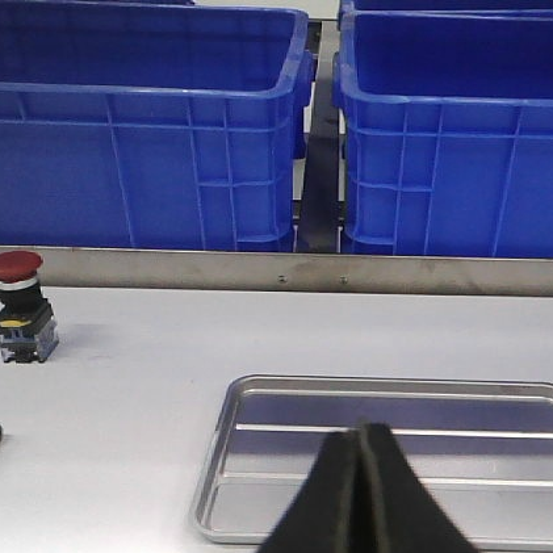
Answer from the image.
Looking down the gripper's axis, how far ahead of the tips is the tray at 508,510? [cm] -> Around 19.7 centimeters.
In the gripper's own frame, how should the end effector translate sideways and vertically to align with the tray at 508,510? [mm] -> 85 millimeters to the right; 163 millimeters down.
